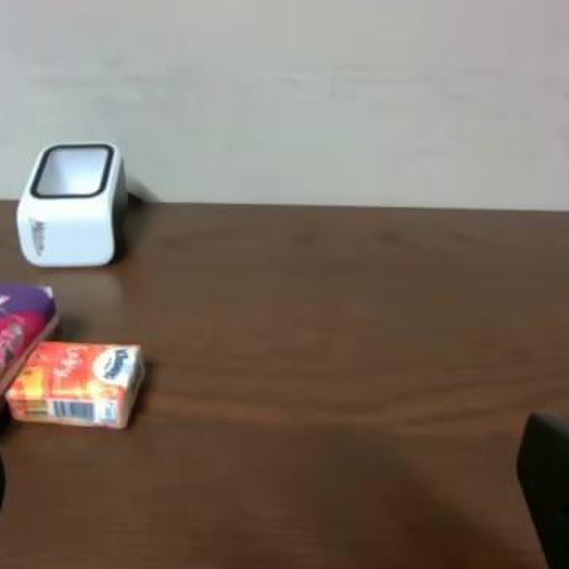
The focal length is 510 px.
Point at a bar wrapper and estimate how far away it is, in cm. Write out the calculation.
Location: (76, 381)
Edges: (72, 423), (77, 343)
Size in the image = sqrt((77 - 72)^2 + (423 - 343)^2) = 80 px
Real size ≈ 5.0 cm
Distance = focal length * real size / size in the image = 510 * 5.0 / 80 = 31.9 cm
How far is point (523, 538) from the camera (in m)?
0.250
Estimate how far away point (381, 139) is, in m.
0.554
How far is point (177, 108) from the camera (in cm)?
55.6
